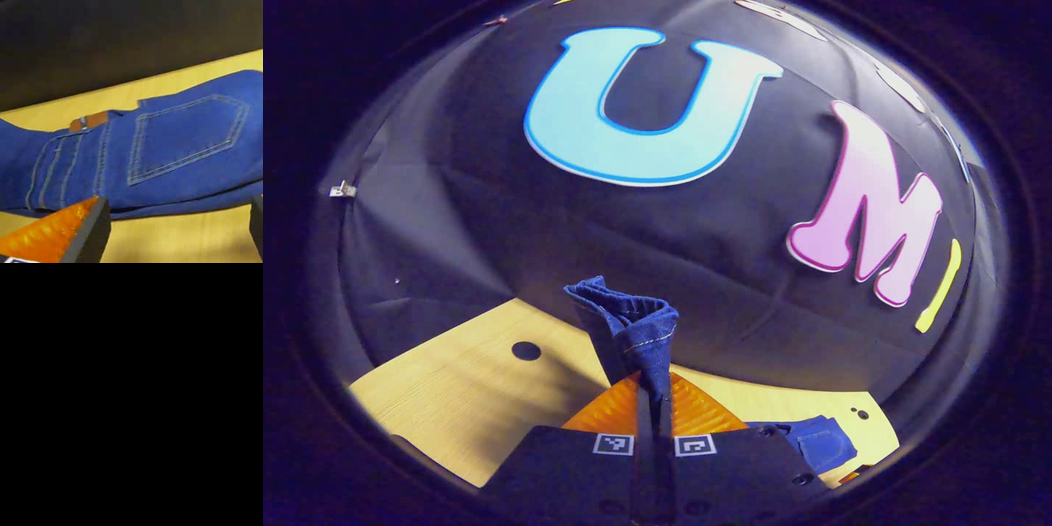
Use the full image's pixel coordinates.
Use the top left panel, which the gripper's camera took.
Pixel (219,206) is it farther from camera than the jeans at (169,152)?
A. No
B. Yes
A
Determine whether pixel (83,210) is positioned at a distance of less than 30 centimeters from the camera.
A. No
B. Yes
B
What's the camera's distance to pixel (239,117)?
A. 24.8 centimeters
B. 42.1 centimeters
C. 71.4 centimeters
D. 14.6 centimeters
A
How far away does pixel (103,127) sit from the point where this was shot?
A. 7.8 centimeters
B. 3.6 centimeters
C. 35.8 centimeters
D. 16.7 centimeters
C
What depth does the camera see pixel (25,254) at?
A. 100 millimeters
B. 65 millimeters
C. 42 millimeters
A
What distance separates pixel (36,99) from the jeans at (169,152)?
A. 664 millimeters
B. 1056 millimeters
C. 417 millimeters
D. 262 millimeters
C
